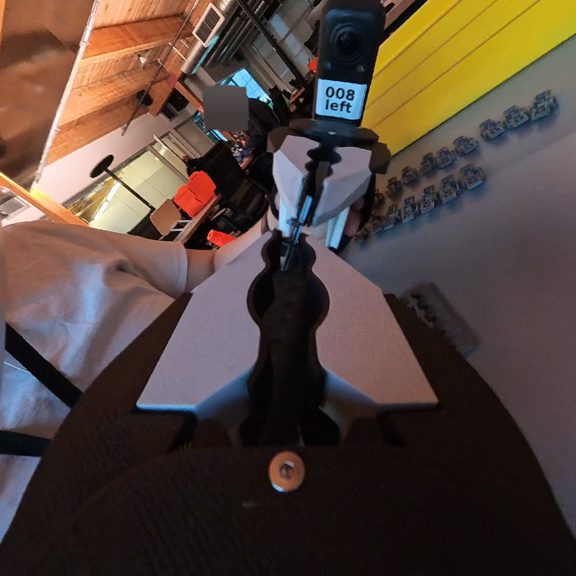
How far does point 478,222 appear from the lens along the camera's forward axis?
0.716ft

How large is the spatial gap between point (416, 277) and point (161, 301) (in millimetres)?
313

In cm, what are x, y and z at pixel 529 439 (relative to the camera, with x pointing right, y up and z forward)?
(9.8, -6.0, 12.8)

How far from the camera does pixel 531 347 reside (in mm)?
146

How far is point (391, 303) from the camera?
9.2cm

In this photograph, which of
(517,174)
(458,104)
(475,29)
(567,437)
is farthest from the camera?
(458,104)

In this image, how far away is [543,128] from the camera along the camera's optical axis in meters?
0.228

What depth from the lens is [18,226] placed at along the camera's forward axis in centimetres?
36.3

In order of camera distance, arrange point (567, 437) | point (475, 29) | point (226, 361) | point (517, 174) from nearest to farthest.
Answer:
point (226, 361), point (567, 437), point (517, 174), point (475, 29)

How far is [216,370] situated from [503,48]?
0.419m

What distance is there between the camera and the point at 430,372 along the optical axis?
72 mm

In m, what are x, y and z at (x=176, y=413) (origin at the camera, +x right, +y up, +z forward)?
(-0.023, -0.026, 0.066)

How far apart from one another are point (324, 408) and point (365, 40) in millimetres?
243

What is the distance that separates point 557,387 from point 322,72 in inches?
9.72

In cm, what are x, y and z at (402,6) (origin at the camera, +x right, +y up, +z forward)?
(45.6, 112.4, 109.9)

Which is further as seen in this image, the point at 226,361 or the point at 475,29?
the point at 475,29

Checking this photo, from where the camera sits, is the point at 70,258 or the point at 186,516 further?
the point at 70,258

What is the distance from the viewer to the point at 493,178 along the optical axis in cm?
23.5

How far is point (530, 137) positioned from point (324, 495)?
0.304 metres

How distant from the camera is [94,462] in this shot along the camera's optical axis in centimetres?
5.9

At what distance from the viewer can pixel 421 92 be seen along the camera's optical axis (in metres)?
0.335

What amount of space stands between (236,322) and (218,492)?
1.65 inches
